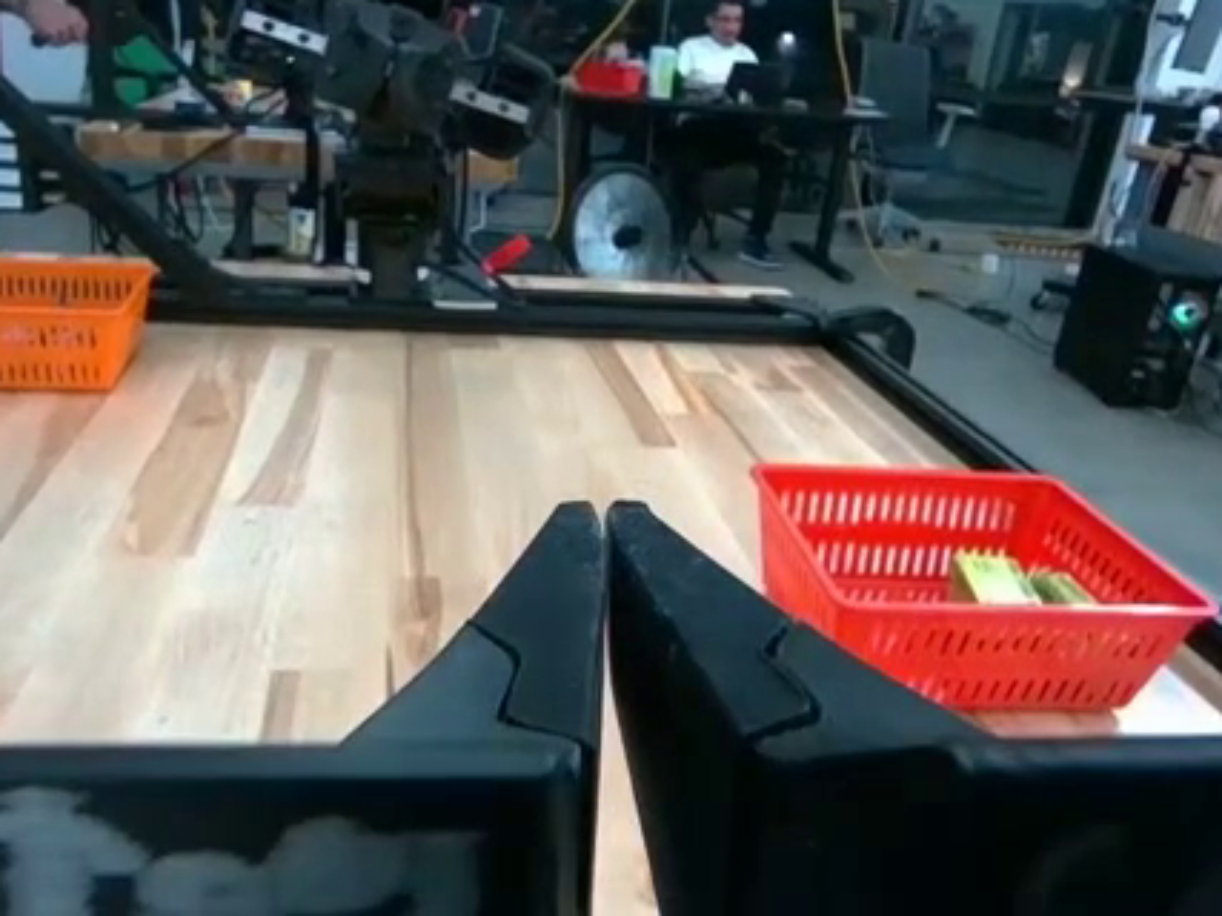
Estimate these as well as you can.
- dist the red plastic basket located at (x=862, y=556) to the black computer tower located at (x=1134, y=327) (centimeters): 330.5
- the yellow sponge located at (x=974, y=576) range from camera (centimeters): 40.6
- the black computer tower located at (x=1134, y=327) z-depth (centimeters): 313.8
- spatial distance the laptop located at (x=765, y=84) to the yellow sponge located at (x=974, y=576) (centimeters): 391.1
